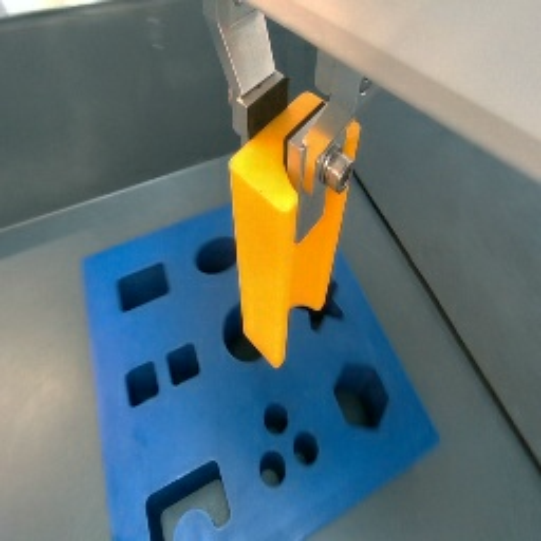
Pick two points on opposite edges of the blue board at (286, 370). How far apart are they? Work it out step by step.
Physical span ≈ 23.4 cm
Edges: (98, 391), (396, 359)
Apparent span = √((396 − 98)² + (391 − 359)²) = 300 px
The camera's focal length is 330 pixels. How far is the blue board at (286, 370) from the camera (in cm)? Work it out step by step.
Distance from the camera = focal length × physical span / apparent span = 330 × 23.4 / 300 = 25.7 cm
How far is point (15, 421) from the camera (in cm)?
28.1
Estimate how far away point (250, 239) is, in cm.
14.0
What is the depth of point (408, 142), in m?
0.38
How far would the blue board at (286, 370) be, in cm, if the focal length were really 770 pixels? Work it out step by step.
Distance from the camera = focal length × physical span / apparent span = 770 × 23.4 / 300 = 60.1 cm
